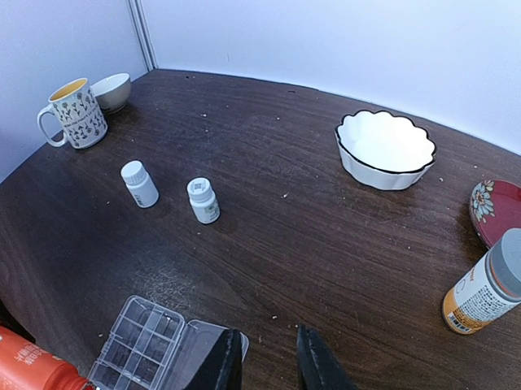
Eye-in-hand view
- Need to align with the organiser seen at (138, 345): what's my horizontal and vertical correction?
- Left by 121 millimeters / down by 133 millimeters.
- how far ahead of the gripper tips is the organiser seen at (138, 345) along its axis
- About 77 millimeters.
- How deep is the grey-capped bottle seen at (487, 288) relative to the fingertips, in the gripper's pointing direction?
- About 49 millimeters.
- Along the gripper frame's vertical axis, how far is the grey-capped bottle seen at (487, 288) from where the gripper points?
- Down by 41 millimeters.
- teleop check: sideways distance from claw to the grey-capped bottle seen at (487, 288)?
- Right by 167 millimeters.
